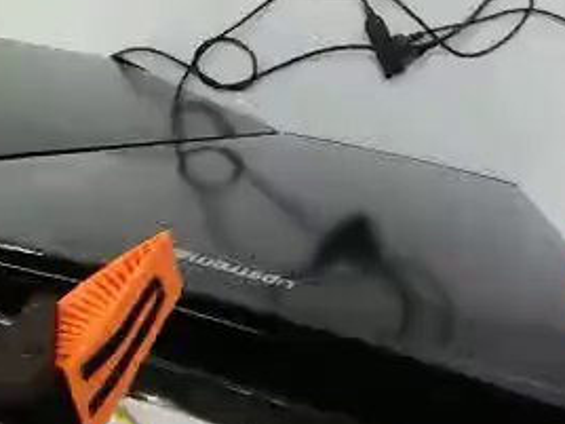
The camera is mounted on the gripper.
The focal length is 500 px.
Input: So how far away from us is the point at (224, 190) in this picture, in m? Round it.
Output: Approximately 0.43 m.
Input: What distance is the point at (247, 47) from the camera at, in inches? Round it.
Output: Depth: 40 in.
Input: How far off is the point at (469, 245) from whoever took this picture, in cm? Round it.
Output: The depth is 39 cm.
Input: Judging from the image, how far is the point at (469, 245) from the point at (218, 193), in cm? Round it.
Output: Estimated: 20 cm.
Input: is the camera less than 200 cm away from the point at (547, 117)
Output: yes
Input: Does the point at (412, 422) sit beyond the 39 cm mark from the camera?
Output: no
